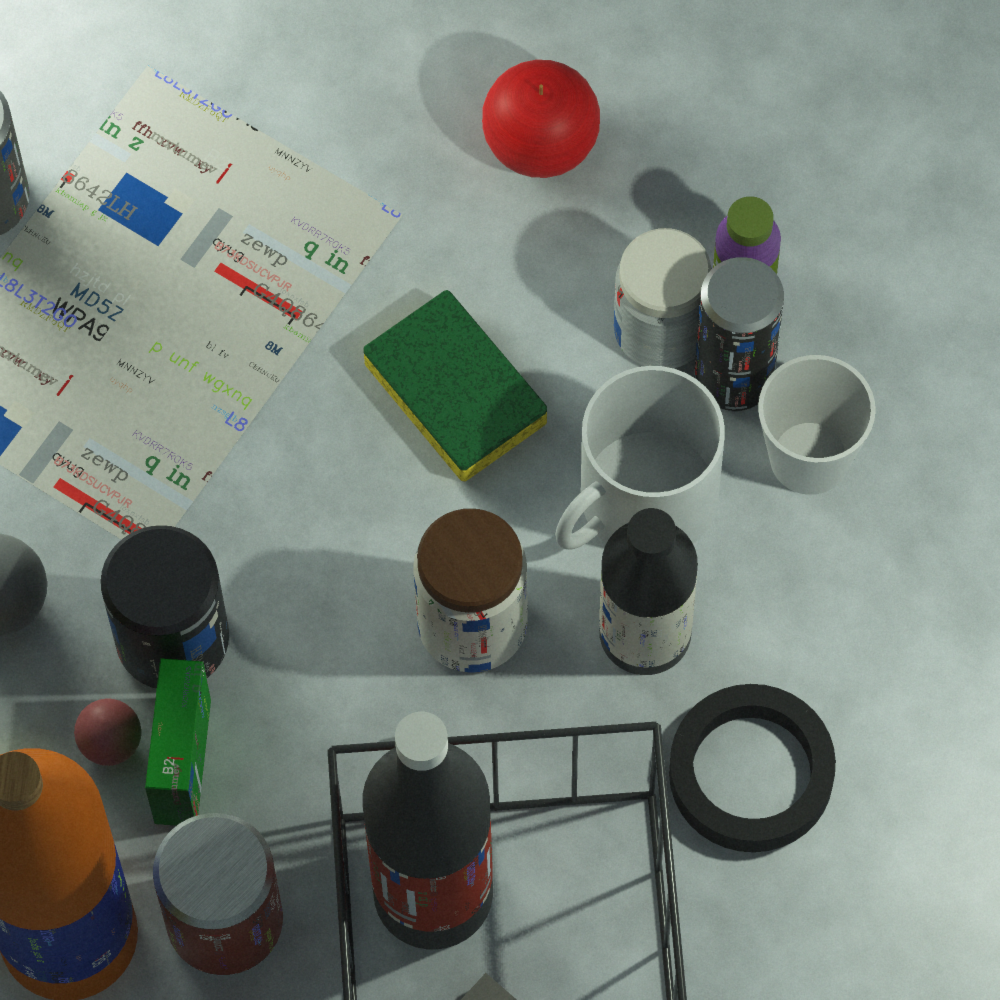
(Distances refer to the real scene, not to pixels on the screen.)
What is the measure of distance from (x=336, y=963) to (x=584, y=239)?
529 millimetres

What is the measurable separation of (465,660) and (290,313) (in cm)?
28.5

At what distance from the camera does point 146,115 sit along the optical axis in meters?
2.986

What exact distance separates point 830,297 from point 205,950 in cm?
62.1

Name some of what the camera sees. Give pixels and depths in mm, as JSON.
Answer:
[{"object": "can", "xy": [164, 601], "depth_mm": 2734}, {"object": "box", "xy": [178, 741], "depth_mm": 2737}]

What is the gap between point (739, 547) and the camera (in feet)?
9.393

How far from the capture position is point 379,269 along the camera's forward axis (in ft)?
9.650

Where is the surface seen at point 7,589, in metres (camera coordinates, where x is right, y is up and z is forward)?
(-0.314, -0.057, 2.790)

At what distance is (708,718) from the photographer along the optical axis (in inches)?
109.96

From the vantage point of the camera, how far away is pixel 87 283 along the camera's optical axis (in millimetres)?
2939

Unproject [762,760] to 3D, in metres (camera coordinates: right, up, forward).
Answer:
(0.168, -0.167, 2.807)

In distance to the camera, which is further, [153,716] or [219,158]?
[219,158]

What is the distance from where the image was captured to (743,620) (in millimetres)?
2844

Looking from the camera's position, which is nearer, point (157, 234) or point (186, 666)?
point (186, 666)

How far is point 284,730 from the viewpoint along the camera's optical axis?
2818 mm

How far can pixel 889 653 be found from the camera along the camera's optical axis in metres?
2.834

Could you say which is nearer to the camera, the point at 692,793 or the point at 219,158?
the point at 692,793

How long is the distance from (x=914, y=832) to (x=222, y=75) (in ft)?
2.327
